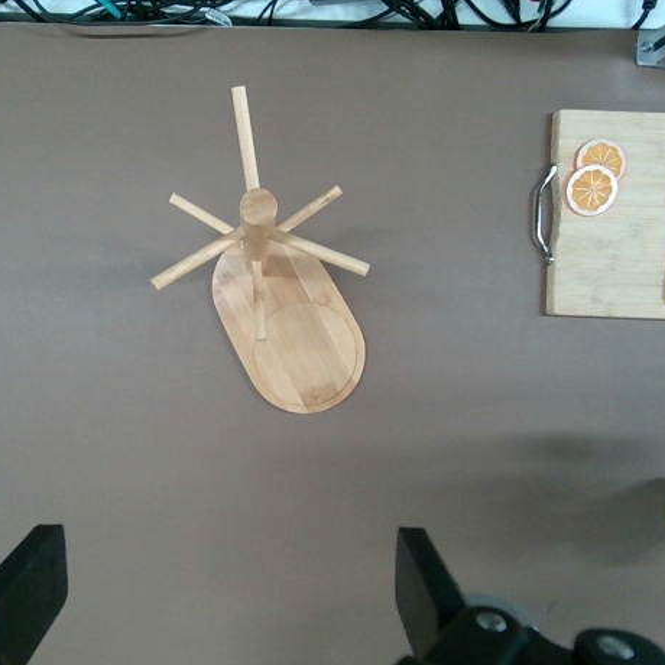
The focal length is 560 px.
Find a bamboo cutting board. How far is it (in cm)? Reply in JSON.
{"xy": [610, 269], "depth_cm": 64.8}
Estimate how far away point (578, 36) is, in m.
0.657
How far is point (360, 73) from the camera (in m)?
0.652
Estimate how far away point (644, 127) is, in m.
0.647
